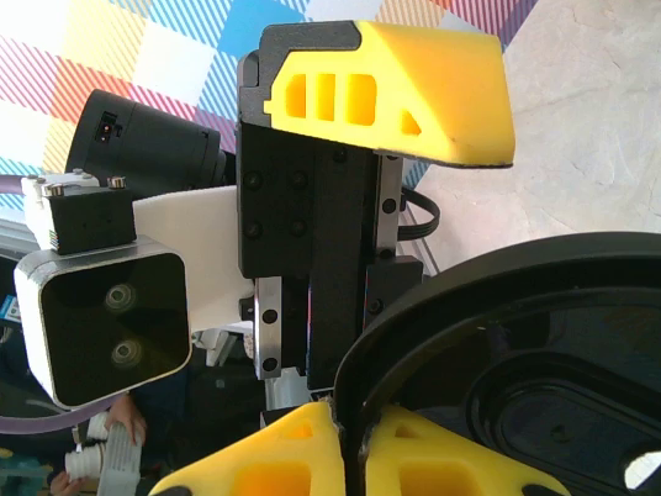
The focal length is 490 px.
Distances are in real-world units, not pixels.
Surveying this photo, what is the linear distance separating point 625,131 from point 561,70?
0.431 ft

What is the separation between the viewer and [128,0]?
58.5cm

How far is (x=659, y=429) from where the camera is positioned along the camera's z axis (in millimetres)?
87

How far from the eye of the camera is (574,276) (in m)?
0.066

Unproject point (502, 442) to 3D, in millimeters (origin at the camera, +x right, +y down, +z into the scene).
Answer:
(34, 38, 93)

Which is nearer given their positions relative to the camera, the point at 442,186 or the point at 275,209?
the point at 275,209

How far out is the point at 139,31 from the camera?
0.607 meters

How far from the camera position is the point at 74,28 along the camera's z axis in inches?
23.43

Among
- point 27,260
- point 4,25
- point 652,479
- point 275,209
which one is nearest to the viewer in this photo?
point 652,479

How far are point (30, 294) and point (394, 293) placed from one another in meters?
0.116

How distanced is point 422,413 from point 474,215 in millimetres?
542

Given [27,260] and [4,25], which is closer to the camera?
[27,260]

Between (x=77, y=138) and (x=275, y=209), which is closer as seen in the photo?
(x=275, y=209)

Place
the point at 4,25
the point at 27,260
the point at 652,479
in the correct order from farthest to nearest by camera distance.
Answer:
1. the point at 4,25
2. the point at 27,260
3. the point at 652,479

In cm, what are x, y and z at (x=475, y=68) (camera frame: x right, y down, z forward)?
(2.9, -3.6, 9.7)

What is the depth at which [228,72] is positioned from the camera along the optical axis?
2.147 ft

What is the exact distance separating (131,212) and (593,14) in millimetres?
557

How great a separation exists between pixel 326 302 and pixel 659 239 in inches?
4.89

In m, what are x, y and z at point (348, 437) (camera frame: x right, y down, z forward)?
(0.003, 0.032, 0.081)

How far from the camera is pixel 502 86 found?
0.096 meters

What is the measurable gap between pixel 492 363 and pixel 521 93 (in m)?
0.577

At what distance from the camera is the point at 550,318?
8.1 centimetres

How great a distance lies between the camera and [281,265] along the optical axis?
0.168m
